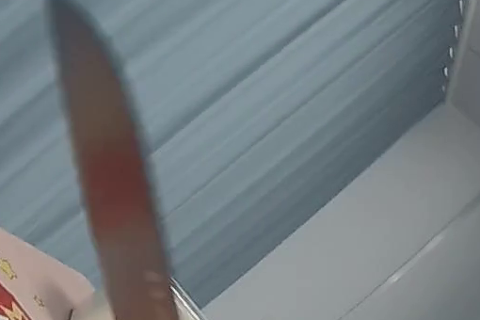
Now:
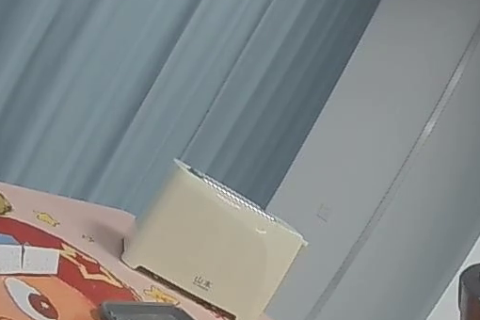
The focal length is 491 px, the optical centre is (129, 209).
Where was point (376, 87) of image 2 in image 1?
[356, 225]
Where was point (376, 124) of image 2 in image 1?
[344, 260]
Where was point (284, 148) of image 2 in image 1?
[251, 251]
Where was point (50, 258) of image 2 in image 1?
out of view
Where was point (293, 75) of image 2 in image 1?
[284, 188]
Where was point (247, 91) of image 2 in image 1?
[236, 189]
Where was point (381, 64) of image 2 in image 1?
[369, 206]
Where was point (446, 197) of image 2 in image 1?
out of view
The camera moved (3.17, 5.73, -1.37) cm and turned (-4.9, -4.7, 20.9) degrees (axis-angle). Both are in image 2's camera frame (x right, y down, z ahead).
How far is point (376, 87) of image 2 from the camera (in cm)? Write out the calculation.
Match in image 1: (356, 225)
Lens distortion: too large to triangulate
Estimated depth ≈ 267.7 cm
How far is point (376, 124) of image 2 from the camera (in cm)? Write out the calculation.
Match in image 1: (344, 260)
Lens distortion: too large to triangulate
Estimated depth ≈ 266.4 cm
